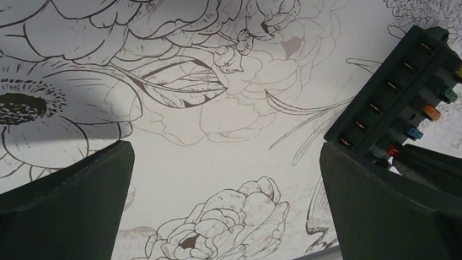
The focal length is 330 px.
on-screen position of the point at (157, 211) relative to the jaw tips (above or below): below
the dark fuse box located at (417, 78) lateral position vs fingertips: right: 12.4 cm
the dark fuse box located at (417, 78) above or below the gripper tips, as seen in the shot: above
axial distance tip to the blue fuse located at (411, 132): 4.1 cm
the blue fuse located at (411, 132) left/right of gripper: right
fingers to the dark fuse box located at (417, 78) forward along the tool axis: 6.4 cm
